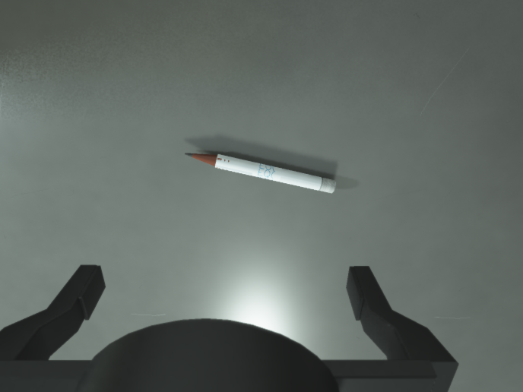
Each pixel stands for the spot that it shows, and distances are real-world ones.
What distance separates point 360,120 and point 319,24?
0.252 feet

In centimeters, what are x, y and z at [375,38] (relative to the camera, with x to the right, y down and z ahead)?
(7.8, -10.9, 25.5)

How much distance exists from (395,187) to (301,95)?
0.115 metres

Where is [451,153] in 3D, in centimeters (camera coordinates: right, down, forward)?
(15.3, -3.5, 29.8)

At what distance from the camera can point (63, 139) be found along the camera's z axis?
0.300 m

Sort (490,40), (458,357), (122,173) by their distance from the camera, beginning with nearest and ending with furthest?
(490,40) < (122,173) < (458,357)

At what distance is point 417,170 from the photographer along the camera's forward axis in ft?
1.006

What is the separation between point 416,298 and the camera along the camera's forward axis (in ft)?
1.250

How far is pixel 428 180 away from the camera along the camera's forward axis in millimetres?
311

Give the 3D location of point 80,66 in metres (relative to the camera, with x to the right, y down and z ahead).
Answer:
(-0.131, -0.094, 0.270)

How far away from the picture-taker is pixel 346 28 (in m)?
0.252

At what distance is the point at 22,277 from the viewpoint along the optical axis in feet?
1.246

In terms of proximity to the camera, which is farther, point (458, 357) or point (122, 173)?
point (458, 357)

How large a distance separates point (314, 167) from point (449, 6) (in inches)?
5.67

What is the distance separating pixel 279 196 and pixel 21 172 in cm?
22.1

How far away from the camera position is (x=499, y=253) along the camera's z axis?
0.349 metres

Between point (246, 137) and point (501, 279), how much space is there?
0.950 ft

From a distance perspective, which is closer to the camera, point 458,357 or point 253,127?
point 253,127

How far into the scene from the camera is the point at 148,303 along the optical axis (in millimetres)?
394

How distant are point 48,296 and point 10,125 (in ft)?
0.628

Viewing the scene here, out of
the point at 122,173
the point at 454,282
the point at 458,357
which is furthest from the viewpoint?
the point at 458,357

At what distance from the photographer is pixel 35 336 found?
0.388 feet
